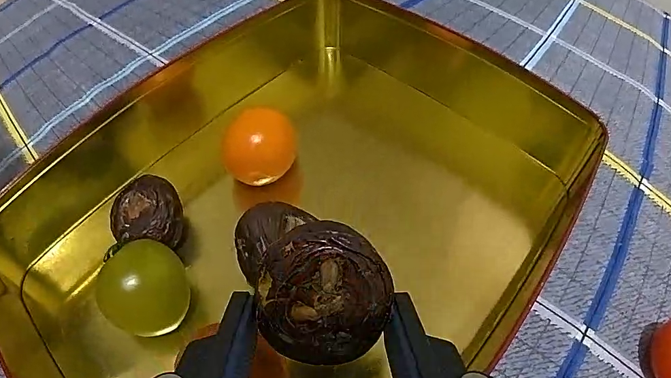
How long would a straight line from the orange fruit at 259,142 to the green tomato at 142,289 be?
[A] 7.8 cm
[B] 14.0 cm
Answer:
[A]
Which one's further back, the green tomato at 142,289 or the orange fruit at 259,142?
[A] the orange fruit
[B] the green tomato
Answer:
[A]
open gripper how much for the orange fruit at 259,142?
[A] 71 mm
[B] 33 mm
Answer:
[B]
